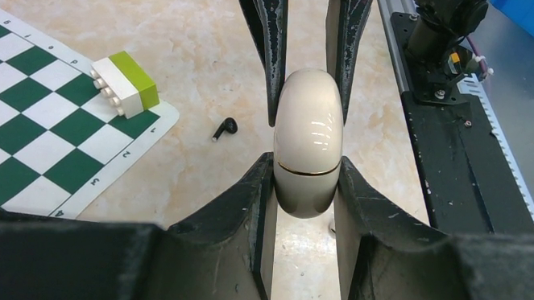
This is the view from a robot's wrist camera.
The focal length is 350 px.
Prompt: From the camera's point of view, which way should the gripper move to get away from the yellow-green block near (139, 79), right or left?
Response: right

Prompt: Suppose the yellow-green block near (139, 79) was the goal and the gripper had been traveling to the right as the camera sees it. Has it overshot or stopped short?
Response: overshot

